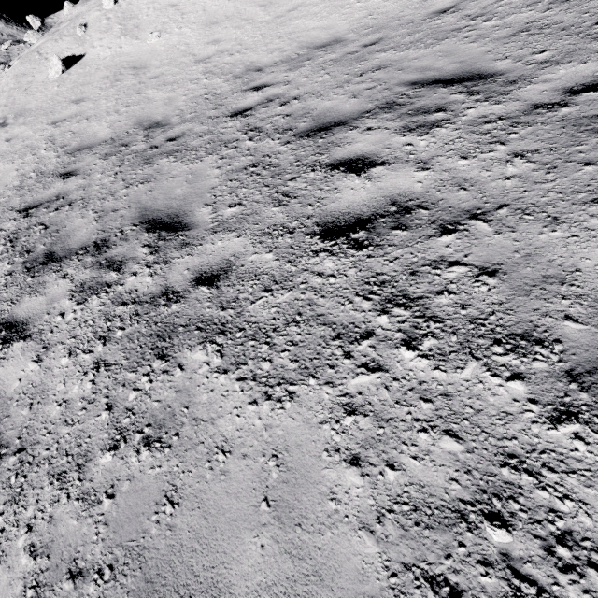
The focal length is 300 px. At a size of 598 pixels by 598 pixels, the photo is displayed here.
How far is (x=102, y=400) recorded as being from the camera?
2.32 m

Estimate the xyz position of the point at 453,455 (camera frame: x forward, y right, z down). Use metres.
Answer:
(1.46, 0.75, 0.76)

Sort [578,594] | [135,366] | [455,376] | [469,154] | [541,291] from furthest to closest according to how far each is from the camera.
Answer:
[469,154] → [135,366] → [541,291] → [455,376] → [578,594]

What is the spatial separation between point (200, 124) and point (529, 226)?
5.68 m

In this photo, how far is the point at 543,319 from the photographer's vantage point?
5.62 ft

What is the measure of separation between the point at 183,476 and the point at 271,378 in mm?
757

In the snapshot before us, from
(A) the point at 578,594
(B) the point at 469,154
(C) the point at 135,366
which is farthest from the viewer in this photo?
(B) the point at 469,154

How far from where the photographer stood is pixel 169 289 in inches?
115

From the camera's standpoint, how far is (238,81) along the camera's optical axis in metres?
6.64

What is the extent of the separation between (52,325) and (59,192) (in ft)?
12.1

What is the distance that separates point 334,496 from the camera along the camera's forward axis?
1493 millimetres

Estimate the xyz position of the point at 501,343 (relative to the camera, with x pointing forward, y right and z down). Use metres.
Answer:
(1.71, 1.16, 0.25)

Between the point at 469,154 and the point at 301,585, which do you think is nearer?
the point at 301,585

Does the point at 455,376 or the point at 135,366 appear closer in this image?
the point at 455,376

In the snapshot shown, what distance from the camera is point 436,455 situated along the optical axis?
1.48 m

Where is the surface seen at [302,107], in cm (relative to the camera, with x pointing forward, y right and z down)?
(474, 5, -303)

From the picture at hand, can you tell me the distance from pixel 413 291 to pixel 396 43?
554 centimetres

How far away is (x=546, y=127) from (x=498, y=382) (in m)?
2.66

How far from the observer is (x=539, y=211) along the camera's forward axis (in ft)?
7.19

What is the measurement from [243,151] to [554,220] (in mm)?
3834

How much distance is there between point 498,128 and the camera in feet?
9.76

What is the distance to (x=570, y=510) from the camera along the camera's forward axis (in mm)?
1227
